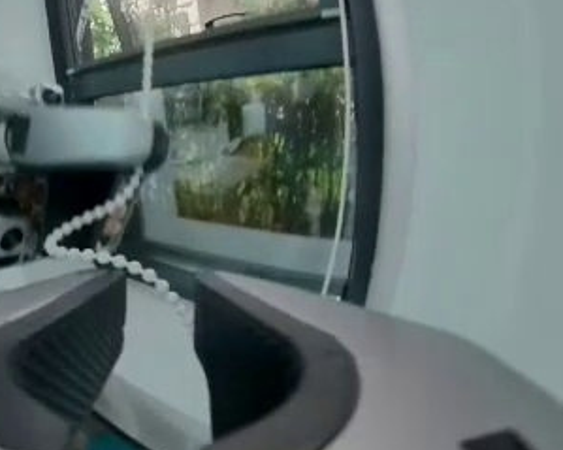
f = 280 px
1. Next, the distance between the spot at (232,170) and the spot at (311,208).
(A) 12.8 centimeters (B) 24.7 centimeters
B
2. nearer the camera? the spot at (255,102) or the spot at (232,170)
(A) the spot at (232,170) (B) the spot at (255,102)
B
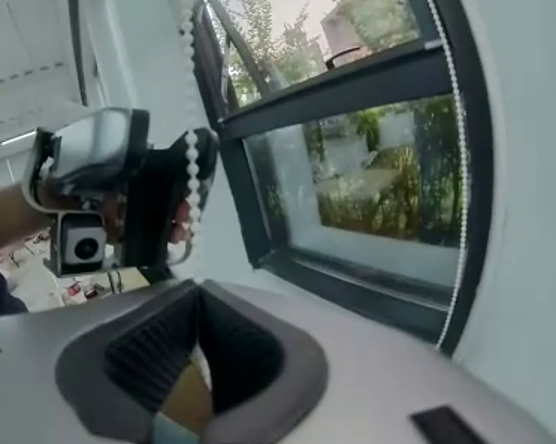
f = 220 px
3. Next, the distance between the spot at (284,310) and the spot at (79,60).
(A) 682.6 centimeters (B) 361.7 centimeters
B
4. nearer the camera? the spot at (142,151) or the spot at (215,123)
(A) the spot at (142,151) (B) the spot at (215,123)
A
